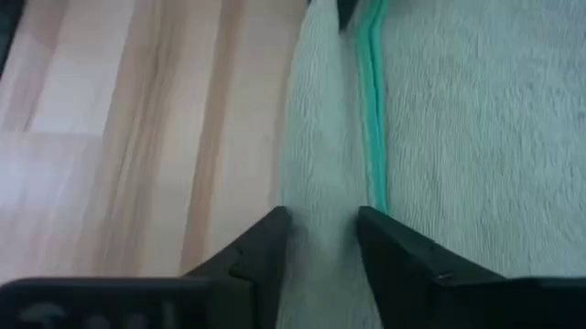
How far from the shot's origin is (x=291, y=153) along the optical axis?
11.4 centimetres

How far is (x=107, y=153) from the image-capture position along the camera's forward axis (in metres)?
0.126

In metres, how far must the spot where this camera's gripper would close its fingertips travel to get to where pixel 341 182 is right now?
0.014

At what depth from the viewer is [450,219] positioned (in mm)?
111

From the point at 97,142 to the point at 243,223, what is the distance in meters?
0.073

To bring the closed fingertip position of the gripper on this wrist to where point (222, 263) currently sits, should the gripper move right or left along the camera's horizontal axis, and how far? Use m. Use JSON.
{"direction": "left", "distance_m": 0.026}

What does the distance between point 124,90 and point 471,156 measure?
0.494ft

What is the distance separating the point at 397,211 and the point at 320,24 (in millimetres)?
82

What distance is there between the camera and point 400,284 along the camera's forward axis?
0.075 m

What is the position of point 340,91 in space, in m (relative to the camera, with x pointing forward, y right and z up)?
(0.121, 0.019, 0.030)

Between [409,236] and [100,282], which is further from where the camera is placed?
[409,236]

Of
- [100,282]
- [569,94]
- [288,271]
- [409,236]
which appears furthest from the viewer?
[569,94]

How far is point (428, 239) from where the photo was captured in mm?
77

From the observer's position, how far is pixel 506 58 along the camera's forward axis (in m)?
0.127

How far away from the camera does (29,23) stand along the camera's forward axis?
14.1 cm

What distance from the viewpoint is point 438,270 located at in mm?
61

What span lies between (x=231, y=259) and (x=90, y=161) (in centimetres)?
9.7

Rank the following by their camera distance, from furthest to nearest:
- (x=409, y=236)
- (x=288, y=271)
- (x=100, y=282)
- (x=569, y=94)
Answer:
(x=569, y=94)
(x=288, y=271)
(x=409, y=236)
(x=100, y=282)

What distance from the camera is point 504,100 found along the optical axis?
12.3 centimetres

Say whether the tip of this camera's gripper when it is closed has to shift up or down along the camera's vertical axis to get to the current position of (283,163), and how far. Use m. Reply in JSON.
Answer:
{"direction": "up", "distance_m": 0.020}

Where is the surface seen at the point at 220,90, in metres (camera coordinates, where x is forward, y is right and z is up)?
(0.132, -0.033, 0.034)

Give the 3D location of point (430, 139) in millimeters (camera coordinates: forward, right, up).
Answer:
(118, 55, 11)

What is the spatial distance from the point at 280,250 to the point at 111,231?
0.248 ft

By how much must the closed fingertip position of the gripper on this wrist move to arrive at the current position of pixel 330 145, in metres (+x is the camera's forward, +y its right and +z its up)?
(0.004, 0.003, 0.026)

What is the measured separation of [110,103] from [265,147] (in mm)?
73

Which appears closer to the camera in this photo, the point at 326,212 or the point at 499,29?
the point at 326,212

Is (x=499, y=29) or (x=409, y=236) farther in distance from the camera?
(x=499, y=29)
